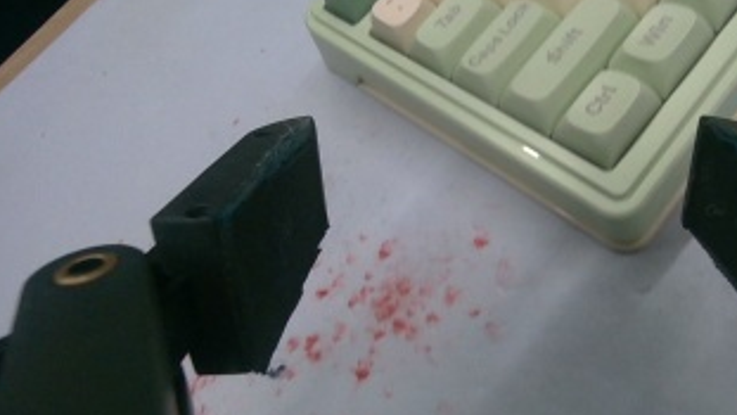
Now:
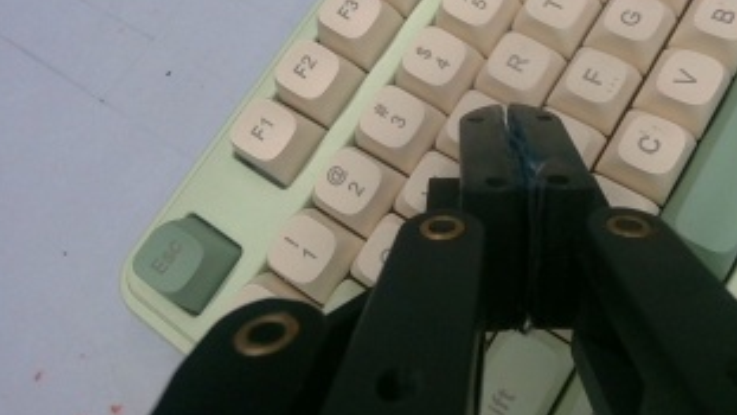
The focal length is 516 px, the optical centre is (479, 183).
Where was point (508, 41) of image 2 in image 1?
out of view
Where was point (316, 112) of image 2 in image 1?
out of view
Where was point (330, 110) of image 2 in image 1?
out of view
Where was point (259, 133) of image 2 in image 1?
out of view
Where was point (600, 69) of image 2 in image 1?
out of view
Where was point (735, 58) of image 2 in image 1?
out of view
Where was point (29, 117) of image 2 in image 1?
out of view
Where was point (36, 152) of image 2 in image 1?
out of view
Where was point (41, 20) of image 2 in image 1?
out of view
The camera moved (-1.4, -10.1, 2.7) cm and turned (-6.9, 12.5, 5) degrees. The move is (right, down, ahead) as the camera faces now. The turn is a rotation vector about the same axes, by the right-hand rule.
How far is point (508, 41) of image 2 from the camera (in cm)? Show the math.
In image 1: out of view, so can't triangulate
Depth by eye ~ 13.0 cm
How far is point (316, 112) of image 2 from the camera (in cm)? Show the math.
In image 1: out of view, so can't triangulate
Depth by eye ~ 13.3 cm
